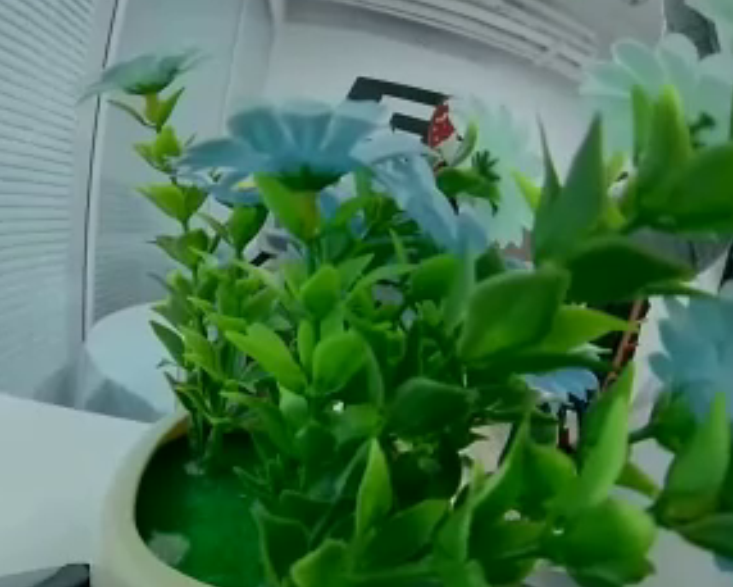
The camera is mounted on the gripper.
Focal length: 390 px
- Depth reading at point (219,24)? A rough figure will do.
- around 135 cm
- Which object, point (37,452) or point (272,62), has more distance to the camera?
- point (272,62)
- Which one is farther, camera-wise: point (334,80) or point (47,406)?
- point (334,80)
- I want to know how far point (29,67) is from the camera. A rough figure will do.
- around 46 cm
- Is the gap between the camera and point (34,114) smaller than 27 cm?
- no
